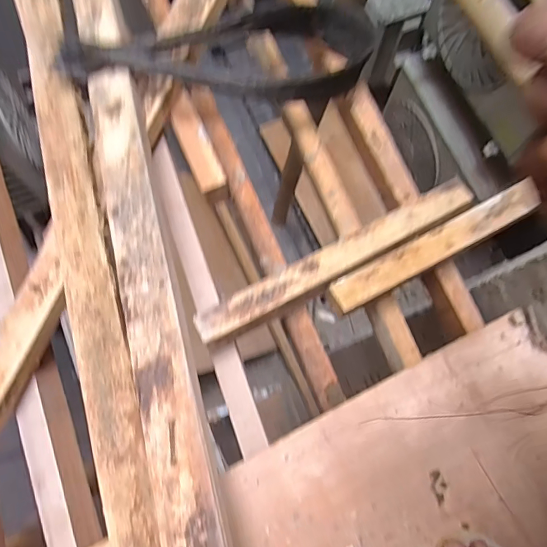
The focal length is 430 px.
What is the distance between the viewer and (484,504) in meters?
0.474

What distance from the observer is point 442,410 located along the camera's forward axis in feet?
1.640

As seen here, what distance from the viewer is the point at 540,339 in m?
0.484

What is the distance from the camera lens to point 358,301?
499 mm

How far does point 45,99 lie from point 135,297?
12.32 inches

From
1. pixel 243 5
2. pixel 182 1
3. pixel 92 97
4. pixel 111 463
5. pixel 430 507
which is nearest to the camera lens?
pixel 111 463

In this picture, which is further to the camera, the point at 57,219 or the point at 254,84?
the point at 254,84

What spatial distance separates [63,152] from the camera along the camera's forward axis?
1.749 ft

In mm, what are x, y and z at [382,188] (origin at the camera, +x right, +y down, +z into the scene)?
(162, -127, 637)

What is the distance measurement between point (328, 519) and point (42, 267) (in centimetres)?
44.3

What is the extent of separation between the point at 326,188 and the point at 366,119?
0.120 metres

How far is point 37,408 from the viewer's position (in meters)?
0.519

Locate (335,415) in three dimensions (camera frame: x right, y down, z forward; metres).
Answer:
(0.073, 0.166, 0.499)

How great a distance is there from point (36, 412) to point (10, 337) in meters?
0.097

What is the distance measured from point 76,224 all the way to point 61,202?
0.115 feet

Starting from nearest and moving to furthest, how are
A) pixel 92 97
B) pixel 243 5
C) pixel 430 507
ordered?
1. pixel 430 507
2. pixel 92 97
3. pixel 243 5

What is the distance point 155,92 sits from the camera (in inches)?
23.77

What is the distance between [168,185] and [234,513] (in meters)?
0.427

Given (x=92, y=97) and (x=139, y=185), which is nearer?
(x=139, y=185)

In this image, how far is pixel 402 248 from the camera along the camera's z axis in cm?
51.1

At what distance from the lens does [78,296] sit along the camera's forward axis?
18.50 inches

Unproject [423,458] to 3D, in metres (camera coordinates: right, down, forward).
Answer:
(0.169, 0.209, 0.485)
